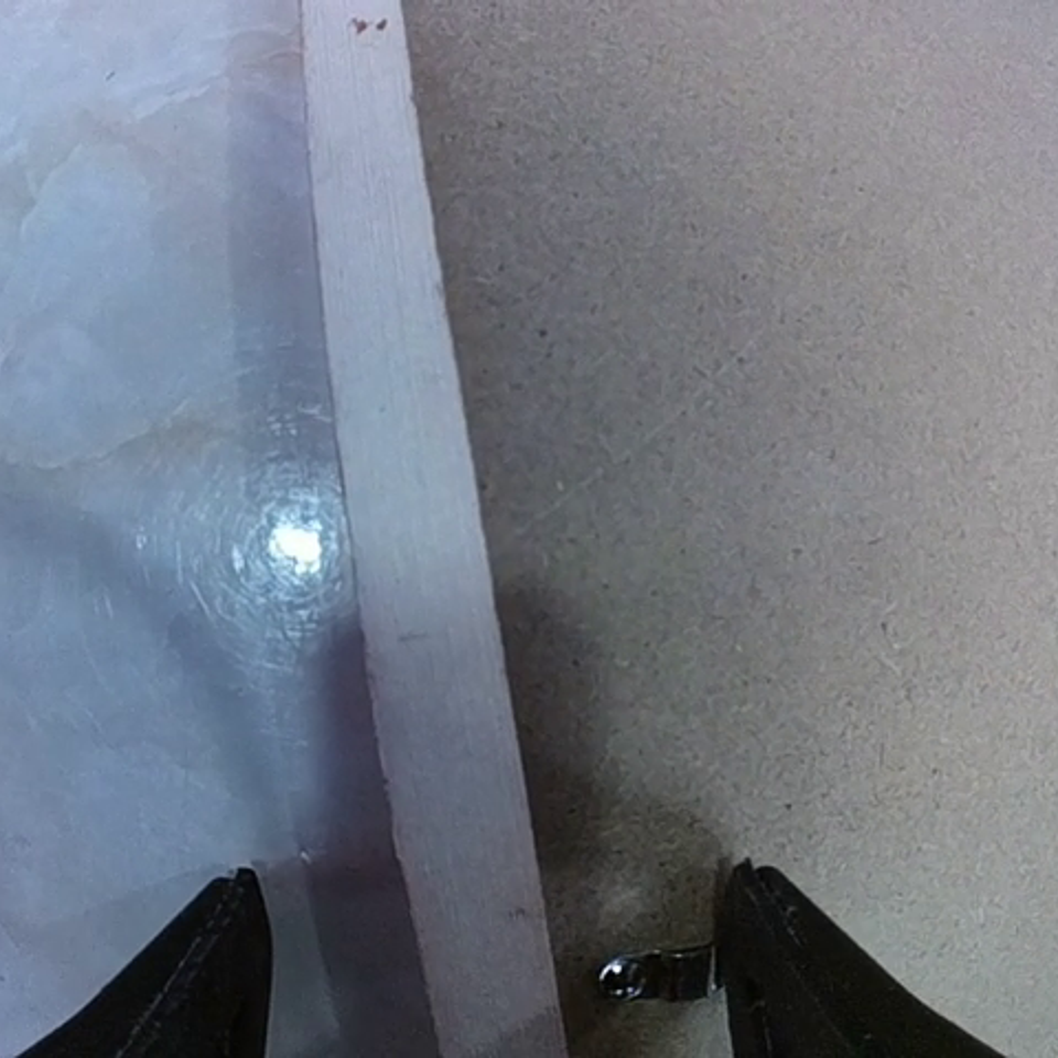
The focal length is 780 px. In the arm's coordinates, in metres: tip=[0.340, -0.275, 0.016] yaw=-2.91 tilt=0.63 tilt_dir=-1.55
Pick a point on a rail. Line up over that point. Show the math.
Rail: at (417, 554)
Spot straight below the gripper: (491, 915)
Gap right in the picture ≈ -0.010 m
Gap up in the picture ≈ 0.046 m
Picture right, in the arm's axes = (cos(yaw), sin(yaw)) = (cos(-2.91), sin(-2.91)) = (-0.973, -0.230)
Picture up, in the arm's axes = (-sin(yaw), cos(yaw)) = (0.230, -0.973)
Move = gap right × picture right + gap up × picture up = -0.010 × (-0.973, -0.230) + 0.046 × (0.230, -0.973) = (0.020, -0.042) m
Goal = tip + move = (0.340, -0.275) + (0.020, -0.042) = (0.360, -0.317) m
Distance to move = √(0.020² + (-0.042)²) = 0.047 m
Lined up before the move (within 0.02 m)? 0.047 ≥ 0.02, so no
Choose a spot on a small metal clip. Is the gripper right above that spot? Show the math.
Small metal clip: at (657, 970)
Spot straight below the gripper: (491, 915)
Gap right in the picture ≈ 0.023 m
Gap up in the picture ≈ -0.011 m
Picture right, in the arm's axes = (cos(yaw), sin(yaw)) = (cos(-2.91), sin(-2.91)) = (-0.973, -0.230)
Picture up, in the arm's axes = (-sin(yaw), cos(yaw)) = (0.230, -0.973)
Move = gap right × picture right + gap up × picture up = 0.023 × (-0.973, -0.230) + (-0.011) × (0.230, -0.973) = (-0.025, 0.005) m
Goal = tip + move = (0.340, -0.275) + (-0.025, 0.005) = (0.315, -0.270) m
Distance to move = √((-0.025)² + 0.005²) = 0.025 m
Lined up (within 0.02 m)? 0.025 ≥ 0.02, so no
